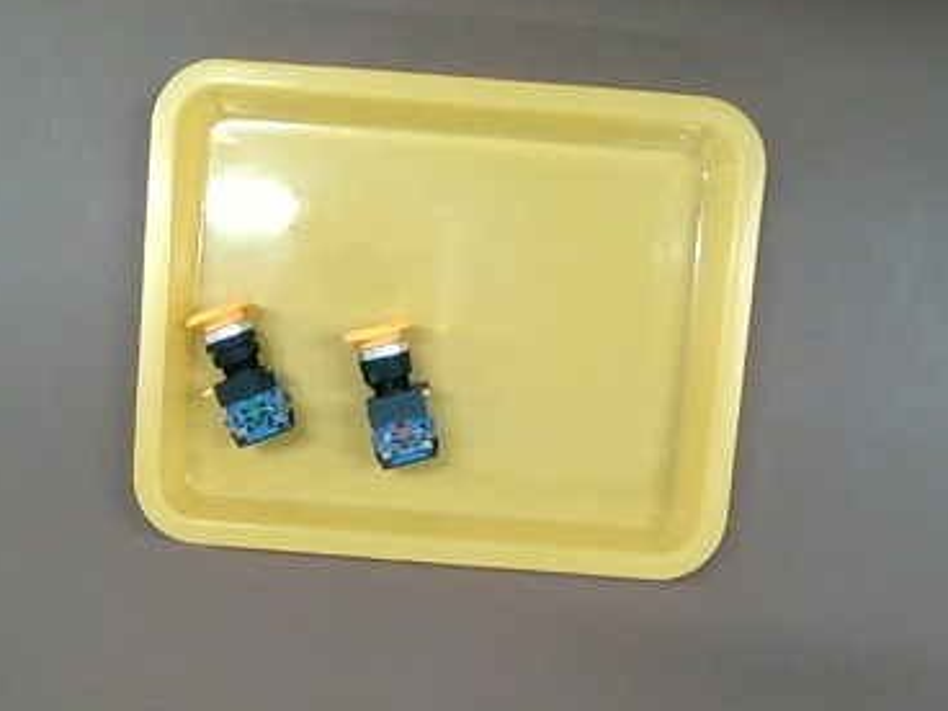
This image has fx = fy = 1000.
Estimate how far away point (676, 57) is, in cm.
55.8
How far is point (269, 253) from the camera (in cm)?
57.4
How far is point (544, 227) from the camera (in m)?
0.57
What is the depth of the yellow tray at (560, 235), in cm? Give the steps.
Physical size ≈ 33.3 cm
Edges: (144, 296), (743, 342)
Size in pixels = √((743 − 144)² + (342 − 296)²) = 601 px
Distance = focal length × physical size / size in pixels = 1000 × 33.3 / 601 = 55.4 cm
